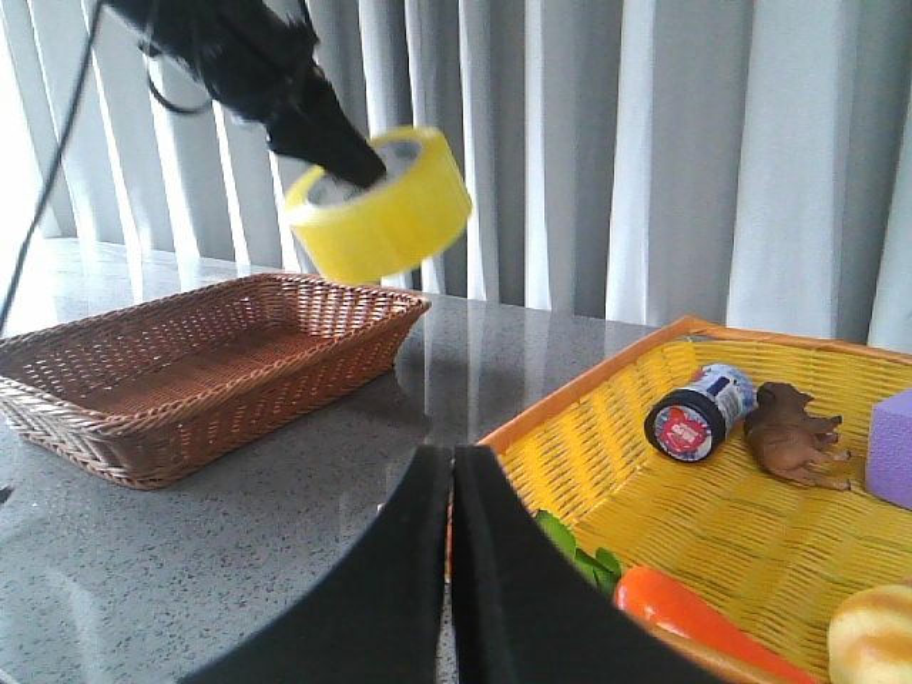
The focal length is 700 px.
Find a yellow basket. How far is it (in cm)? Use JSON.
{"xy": [774, 549], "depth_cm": 40.1}
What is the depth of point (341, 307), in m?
0.75
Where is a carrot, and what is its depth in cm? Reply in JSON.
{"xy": [647, 594], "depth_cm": 29.1}
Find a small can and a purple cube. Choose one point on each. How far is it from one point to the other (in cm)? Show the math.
Small can: pixel (694, 416), depth: about 47.0 cm
Purple cube: pixel (888, 478), depth: about 43.7 cm
Difference in the image plane: about 11.3 cm
Depth difference = 47.0 - 43.7 = 3.3 cm
Distance = sqrt(difference in the image plane^2 + depth difference^2) = sqrt(11.3^2 + 3.3^2) = 11.8 cm
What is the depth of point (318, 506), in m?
0.47
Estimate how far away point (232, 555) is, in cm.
42.1
